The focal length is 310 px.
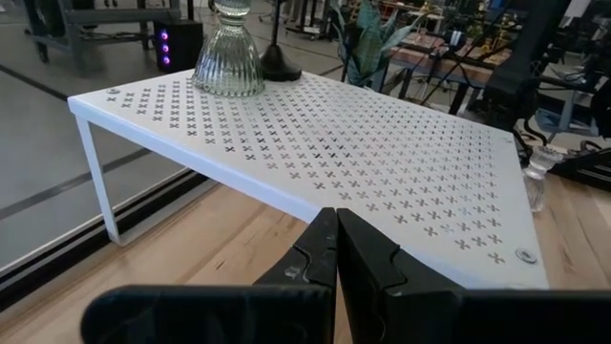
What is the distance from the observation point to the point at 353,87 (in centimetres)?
35.5

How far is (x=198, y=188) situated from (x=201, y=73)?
17.5 cm

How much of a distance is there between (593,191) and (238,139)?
0.683 meters

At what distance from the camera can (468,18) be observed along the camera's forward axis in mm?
1513

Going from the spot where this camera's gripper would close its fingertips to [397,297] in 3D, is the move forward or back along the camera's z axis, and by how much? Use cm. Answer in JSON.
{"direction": "back", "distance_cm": 5.7}

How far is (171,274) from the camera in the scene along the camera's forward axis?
29.1 cm

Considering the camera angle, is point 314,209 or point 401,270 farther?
point 314,209

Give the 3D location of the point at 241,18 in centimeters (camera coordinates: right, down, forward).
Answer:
(-5.8, -13.5, 26.6)

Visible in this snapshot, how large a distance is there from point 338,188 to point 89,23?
11.261 feet

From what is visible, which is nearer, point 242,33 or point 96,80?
point 242,33

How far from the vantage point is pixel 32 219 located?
1.307 m

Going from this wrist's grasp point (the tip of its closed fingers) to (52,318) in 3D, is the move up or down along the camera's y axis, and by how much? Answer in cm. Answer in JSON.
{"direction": "down", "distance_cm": 9.5}

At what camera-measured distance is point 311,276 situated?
0.202 ft

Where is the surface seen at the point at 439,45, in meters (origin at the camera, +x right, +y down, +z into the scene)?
(0.702, -0.688, 1.636)

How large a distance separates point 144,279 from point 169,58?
327.0 cm

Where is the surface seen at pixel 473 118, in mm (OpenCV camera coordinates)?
(369, -124, 686)

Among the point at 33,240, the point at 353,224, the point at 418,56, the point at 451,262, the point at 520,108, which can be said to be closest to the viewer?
the point at 353,224

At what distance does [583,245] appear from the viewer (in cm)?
42.8

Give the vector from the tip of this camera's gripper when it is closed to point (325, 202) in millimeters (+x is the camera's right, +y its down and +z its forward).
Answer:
(-1, -4, 57)

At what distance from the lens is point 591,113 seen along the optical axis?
2.071 meters

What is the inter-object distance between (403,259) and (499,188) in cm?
17.8

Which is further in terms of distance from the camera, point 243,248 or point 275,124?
point 243,248

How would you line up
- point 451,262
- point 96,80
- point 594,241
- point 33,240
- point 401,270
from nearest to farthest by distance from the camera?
point 401,270, point 451,262, point 594,241, point 33,240, point 96,80

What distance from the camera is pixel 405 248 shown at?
0.148 meters

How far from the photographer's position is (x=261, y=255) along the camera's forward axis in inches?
12.89

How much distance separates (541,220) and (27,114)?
274.2 centimetres

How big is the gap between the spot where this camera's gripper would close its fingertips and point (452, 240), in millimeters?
80
